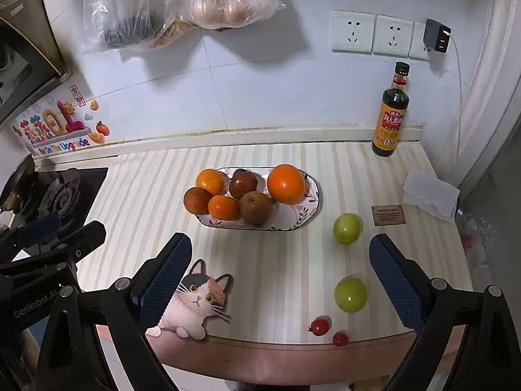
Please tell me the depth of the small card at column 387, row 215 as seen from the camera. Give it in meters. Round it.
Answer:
0.45 m.
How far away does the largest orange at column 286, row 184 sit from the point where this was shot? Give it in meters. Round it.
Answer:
Maybe 0.43 m.
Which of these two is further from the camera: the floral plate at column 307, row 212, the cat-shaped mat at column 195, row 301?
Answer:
That would be the floral plate.
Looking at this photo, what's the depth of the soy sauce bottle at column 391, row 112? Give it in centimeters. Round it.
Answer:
Maybe 45 cm.
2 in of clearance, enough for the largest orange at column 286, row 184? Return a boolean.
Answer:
False
